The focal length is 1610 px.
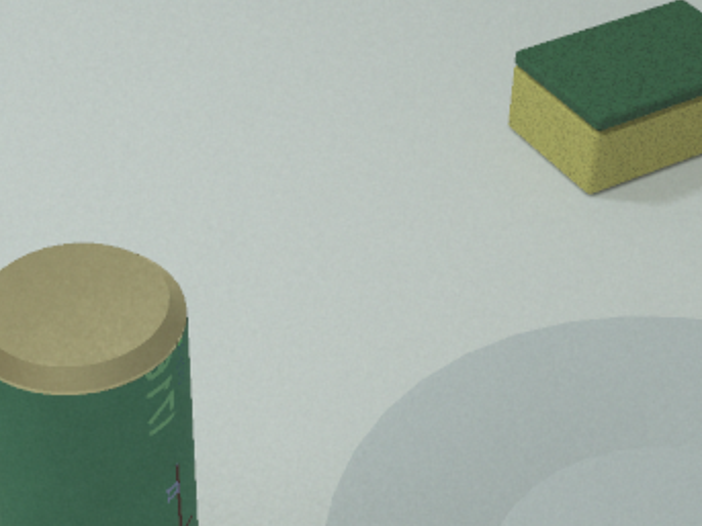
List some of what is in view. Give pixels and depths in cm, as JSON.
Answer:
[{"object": "sponge", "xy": [637, 95], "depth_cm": 62.9}, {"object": "can", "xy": [93, 471], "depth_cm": 37.9}]

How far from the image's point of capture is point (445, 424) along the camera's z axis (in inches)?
20.46

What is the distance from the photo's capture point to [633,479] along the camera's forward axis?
0.52 metres

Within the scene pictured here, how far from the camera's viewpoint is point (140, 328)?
14.68 inches

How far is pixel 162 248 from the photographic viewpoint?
0.61 m

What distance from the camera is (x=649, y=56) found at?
651 millimetres

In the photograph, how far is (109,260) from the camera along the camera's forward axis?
1.285 feet

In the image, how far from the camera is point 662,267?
0.61m
